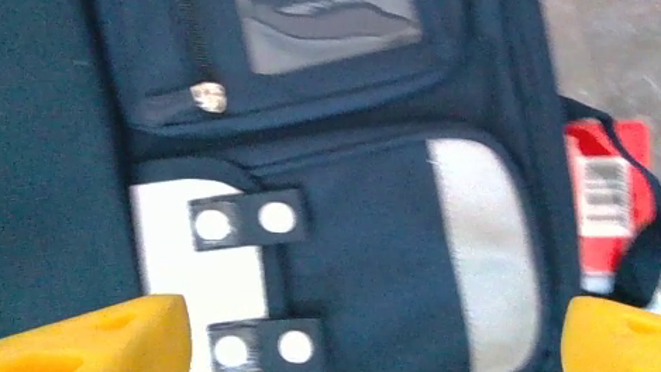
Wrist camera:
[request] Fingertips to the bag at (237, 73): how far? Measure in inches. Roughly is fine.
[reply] 7
